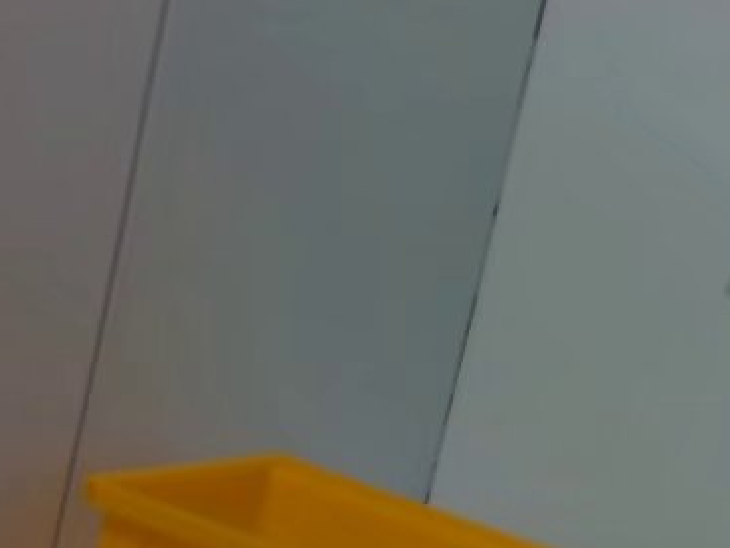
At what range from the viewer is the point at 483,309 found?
0.940 meters

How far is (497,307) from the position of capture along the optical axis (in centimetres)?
93.7

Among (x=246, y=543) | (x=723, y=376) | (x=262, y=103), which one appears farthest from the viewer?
(x=723, y=376)

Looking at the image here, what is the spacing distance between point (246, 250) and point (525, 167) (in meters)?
0.339

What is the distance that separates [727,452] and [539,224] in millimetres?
224

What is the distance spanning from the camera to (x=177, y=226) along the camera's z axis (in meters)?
0.607

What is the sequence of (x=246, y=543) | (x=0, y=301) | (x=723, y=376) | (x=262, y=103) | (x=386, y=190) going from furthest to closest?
(x=723, y=376) > (x=386, y=190) > (x=262, y=103) > (x=0, y=301) > (x=246, y=543)

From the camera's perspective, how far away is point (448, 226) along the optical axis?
0.865 m

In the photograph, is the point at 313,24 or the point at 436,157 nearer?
the point at 313,24

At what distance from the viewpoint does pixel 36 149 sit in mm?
520

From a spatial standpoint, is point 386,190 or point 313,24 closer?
point 313,24

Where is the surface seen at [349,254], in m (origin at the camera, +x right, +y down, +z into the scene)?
(-0.010, -0.012, 0.754)

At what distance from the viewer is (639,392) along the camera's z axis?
0.899 meters

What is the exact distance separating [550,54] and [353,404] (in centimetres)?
32.3

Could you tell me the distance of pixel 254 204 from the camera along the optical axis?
2.154 feet

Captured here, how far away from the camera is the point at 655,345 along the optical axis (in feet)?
2.939

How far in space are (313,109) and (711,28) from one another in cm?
36.2

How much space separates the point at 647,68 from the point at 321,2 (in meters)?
0.332

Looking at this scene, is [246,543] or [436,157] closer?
[246,543]

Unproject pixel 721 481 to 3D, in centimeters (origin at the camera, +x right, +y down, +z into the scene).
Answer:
(26.5, 15.5, 87.7)

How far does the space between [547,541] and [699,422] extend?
150 mm

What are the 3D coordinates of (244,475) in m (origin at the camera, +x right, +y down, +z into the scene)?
(-0.059, 0.099, 0.593)

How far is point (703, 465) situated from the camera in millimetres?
882
